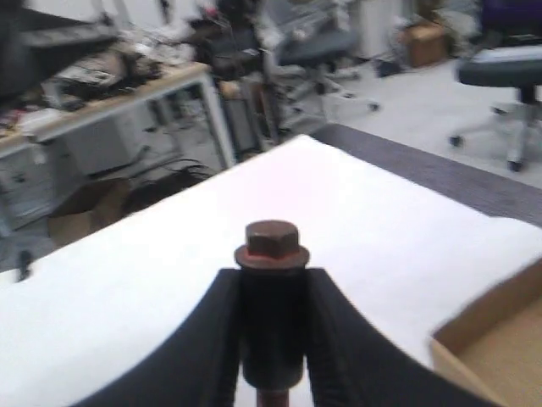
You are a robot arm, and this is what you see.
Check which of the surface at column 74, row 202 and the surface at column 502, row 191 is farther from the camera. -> The surface at column 74, row 202.
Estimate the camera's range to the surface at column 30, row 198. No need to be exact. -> 9 ft.
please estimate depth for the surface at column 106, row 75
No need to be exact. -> 6 ft.
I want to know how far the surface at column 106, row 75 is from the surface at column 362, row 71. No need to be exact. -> 7 ft.
